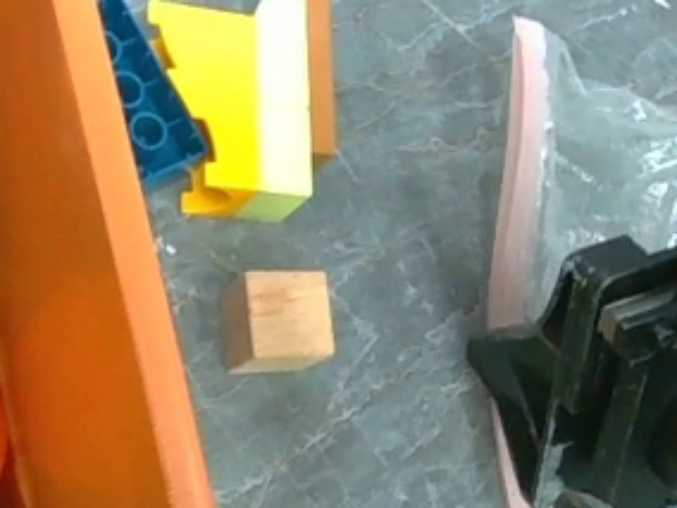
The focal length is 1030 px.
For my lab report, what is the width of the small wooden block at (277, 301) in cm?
3.6 centimeters.
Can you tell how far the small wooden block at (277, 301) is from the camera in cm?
34.6 centimeters.
